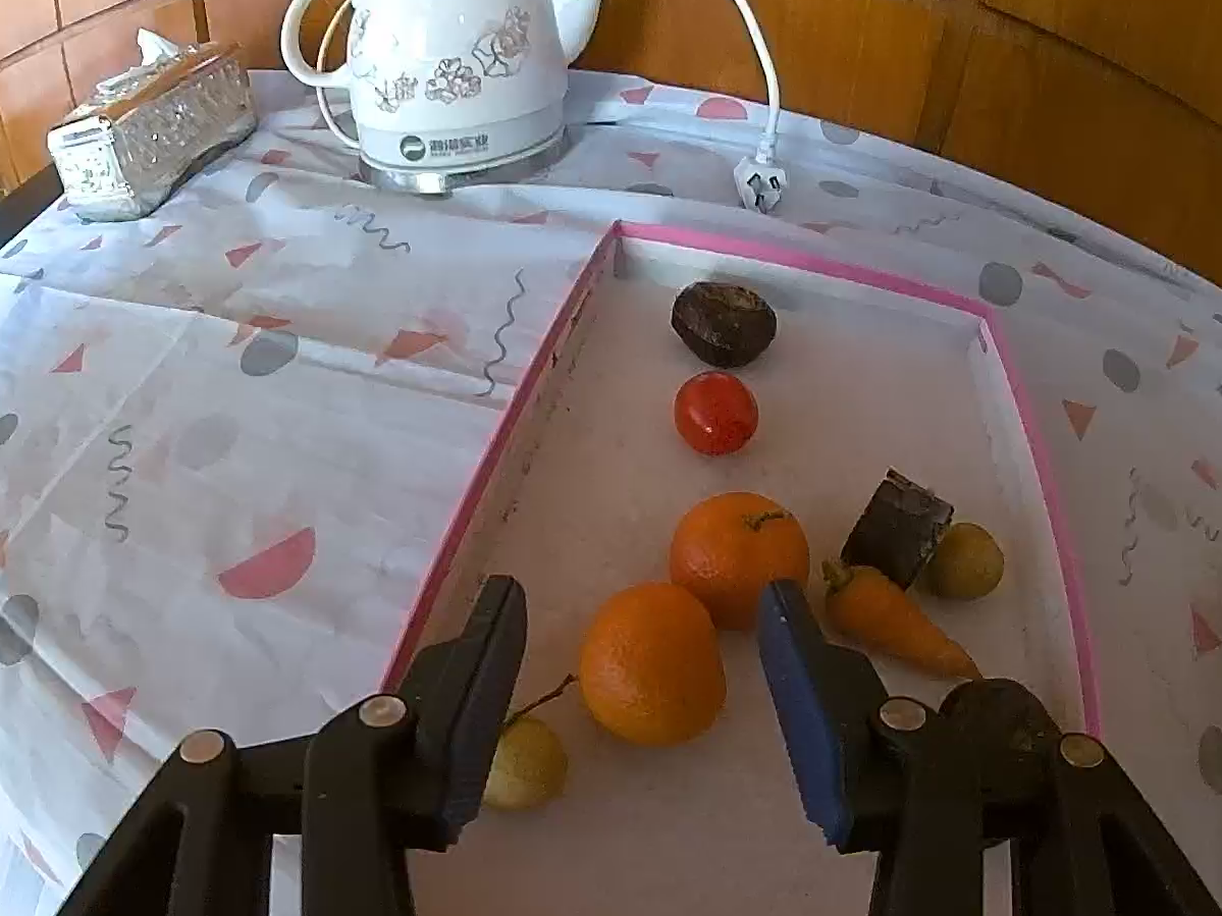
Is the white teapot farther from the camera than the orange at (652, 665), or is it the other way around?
The white teapot.
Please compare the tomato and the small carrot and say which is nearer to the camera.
The small carrot.
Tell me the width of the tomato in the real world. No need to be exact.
About 3 centimetres.
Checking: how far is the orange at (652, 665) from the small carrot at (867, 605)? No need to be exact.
About 7 centimetres.
